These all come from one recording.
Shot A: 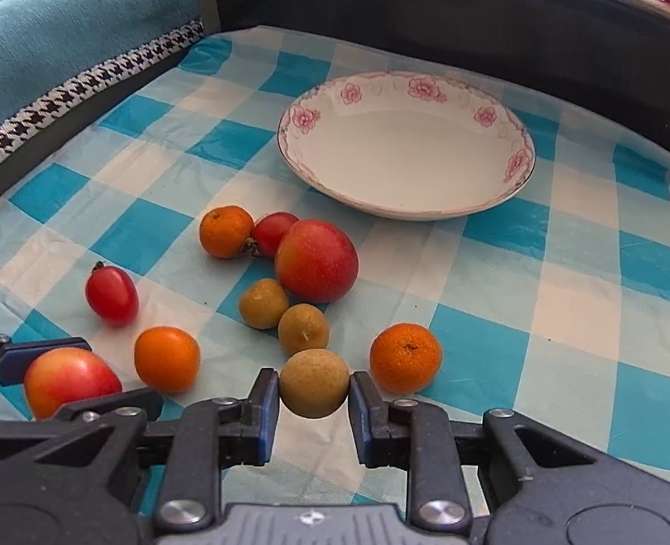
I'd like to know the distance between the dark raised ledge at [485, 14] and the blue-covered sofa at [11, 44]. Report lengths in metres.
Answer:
Roughly 0.404 m.
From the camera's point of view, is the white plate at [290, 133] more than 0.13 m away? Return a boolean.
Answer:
True
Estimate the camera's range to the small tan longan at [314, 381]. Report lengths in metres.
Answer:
Roughly 0.132 m.
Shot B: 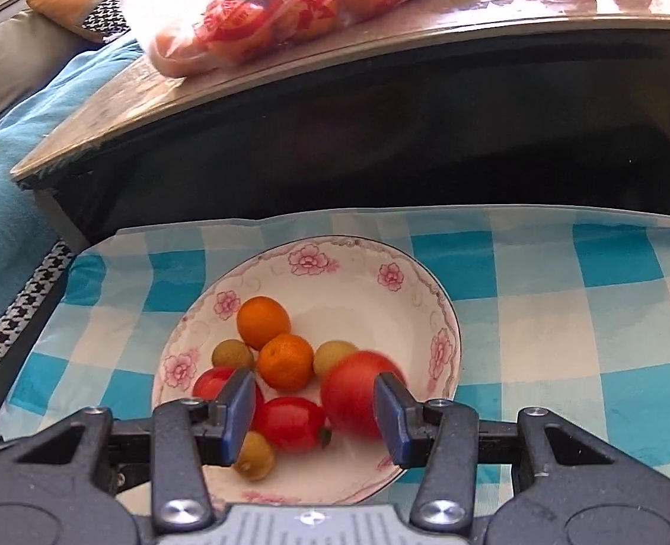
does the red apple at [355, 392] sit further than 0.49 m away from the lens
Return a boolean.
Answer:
False
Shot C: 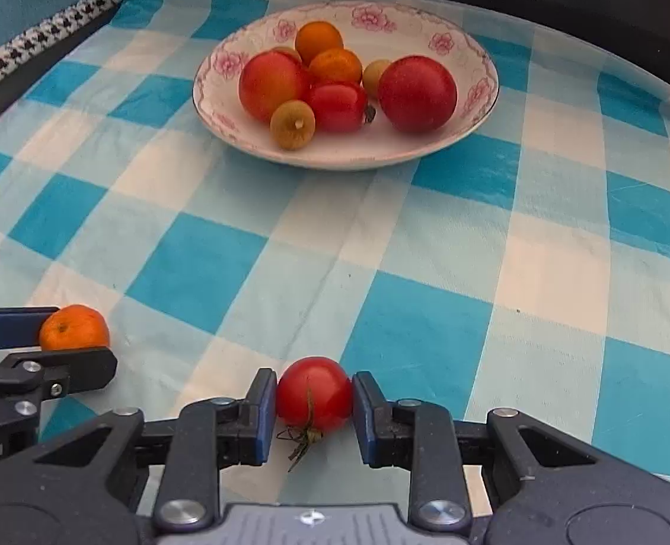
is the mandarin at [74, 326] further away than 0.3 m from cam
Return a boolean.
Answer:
False
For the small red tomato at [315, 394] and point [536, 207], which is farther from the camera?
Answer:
Point [536, 207].
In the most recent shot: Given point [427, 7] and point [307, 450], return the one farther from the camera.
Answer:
Point [427, 7].
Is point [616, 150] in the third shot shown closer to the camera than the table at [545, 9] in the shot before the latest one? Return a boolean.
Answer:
False
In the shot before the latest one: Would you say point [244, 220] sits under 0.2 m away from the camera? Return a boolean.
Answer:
False
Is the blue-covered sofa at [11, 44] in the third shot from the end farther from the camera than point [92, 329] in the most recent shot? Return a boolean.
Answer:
True
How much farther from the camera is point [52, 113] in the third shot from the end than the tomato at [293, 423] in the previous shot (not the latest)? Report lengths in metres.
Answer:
0.092 m.
